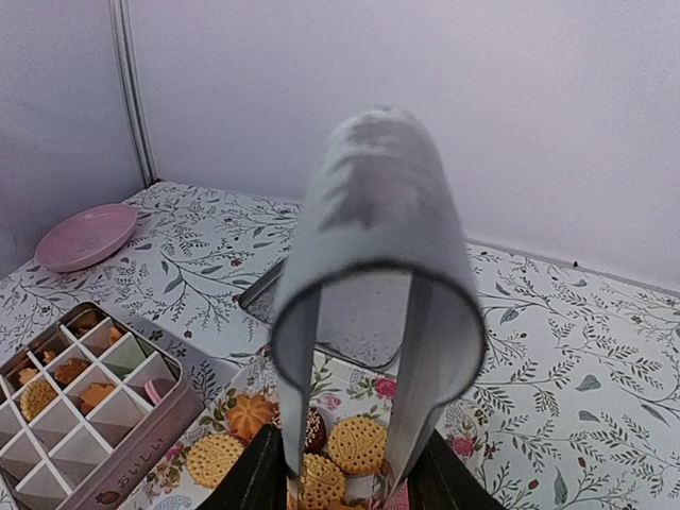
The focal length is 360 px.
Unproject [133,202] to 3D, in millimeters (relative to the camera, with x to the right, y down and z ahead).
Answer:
(-425, -102, 654)

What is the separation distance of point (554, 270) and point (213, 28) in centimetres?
65.6

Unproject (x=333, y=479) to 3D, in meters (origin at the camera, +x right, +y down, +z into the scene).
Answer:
(-0.005, 0.154, 0.212)

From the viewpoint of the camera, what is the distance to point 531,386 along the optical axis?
286mm

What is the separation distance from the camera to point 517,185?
1.462ft

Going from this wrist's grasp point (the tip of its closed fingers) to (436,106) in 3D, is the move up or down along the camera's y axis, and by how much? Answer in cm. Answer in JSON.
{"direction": "up", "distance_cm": 24.6}

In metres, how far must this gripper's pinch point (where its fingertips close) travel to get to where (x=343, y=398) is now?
0.209

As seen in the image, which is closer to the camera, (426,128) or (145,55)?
(426,128)

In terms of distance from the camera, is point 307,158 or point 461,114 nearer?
point 461,114

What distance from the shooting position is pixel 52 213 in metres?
0.570

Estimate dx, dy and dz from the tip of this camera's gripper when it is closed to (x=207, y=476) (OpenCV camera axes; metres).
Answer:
(-0.098, 0.111, 0.123)

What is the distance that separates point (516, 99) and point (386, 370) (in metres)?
0.357

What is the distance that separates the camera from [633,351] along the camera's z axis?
30.0 centimetres

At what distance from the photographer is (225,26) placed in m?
0.504

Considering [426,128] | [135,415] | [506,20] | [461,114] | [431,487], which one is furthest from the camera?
[426,128]

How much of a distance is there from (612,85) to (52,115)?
91.8 cm

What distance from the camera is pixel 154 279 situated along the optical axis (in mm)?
438

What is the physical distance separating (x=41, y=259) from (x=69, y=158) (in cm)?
24.2

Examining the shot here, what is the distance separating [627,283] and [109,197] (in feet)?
3.243

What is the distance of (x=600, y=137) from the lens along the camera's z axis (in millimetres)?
360

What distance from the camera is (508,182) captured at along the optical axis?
0.450 meters

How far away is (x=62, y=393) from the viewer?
0.736ft

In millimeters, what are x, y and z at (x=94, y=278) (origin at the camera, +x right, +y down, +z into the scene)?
(-359, 39, 442)

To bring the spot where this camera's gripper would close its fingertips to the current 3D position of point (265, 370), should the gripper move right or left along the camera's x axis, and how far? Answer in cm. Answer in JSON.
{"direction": "left", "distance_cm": 7.1}

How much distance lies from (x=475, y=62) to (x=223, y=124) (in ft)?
1.455

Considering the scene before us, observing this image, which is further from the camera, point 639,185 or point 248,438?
point 639,185

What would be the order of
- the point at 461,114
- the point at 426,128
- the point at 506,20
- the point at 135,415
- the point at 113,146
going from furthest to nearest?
the point at 113,146 > the point at 426,128 > the point at 461,114 > the point at 506,20 > the point at 135,415
